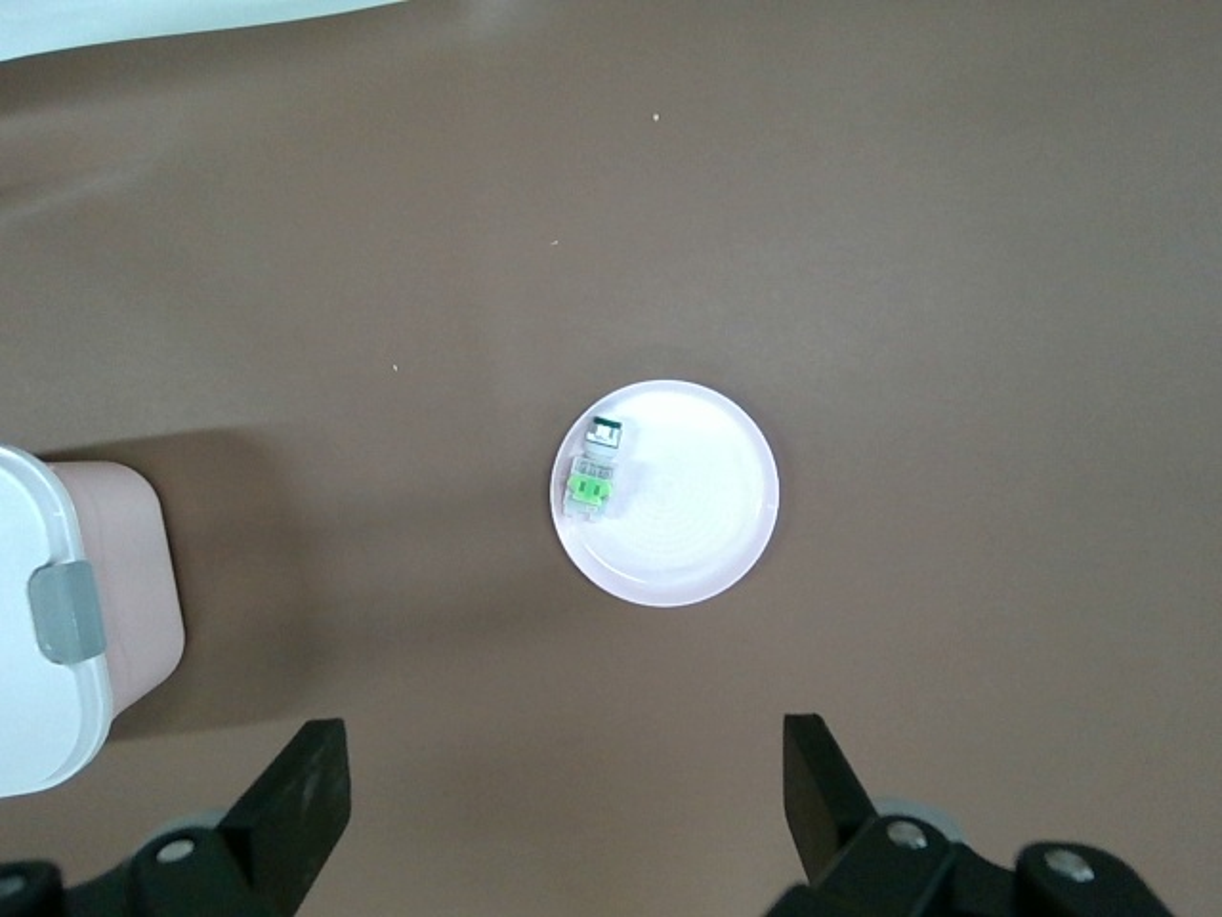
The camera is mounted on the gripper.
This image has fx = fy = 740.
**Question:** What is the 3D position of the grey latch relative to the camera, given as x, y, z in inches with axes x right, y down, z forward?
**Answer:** (-14.1, 3.7, 18.8)

